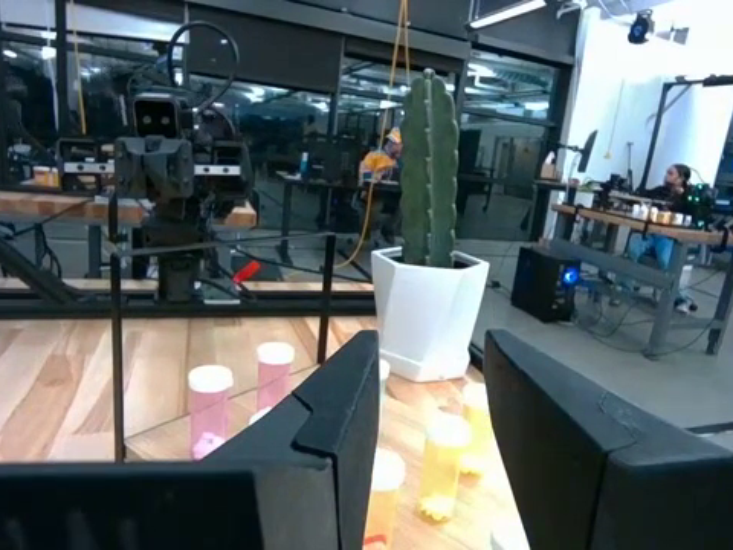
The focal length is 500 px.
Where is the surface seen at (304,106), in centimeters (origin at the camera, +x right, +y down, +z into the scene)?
(-52.1, -144.1, 424.6)

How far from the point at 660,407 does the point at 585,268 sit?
1.581m

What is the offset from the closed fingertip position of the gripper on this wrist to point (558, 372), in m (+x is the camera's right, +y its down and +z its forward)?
(0.016, -0.001, -0.026)

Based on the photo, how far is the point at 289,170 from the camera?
4.246 meters

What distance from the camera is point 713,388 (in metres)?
2.690

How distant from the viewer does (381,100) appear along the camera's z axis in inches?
174.86

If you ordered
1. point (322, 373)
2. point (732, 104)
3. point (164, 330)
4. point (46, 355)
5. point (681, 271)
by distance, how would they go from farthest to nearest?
point (732, 104)
point (681, 271)
point (164, 330)
point (46, 355)
point (322, 373)

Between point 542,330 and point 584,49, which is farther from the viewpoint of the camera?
point 584,49

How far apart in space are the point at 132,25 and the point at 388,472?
431.1 centimetres

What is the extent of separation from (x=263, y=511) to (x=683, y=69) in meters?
5.385

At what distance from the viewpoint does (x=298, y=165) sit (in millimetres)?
4266

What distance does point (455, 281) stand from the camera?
55.3cm

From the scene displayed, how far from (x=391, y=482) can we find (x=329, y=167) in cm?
412.5

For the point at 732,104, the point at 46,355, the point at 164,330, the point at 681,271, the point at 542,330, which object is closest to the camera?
the point at 46,355

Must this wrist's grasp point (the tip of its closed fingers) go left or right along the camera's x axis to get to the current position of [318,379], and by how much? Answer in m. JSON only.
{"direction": "left", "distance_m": 0.024}

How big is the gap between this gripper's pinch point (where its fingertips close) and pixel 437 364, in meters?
0.487

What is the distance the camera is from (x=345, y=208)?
429.4cm

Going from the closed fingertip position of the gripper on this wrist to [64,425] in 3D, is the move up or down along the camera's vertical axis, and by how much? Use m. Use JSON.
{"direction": "down", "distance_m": 0.111}

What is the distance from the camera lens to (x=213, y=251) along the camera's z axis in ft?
2.349

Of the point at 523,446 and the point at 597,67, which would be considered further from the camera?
the point at 597,67

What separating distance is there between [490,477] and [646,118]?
495.5 cm

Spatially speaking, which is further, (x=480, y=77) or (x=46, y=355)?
(x=480, y=77)

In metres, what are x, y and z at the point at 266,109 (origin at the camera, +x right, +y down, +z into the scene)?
(-0.829, -1.386, 4.174)

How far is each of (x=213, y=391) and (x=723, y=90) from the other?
15.772 feet

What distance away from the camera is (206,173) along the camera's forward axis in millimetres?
545

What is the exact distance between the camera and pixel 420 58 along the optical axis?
4529mm

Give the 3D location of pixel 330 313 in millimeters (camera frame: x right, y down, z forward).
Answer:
(-54, 60, 776)
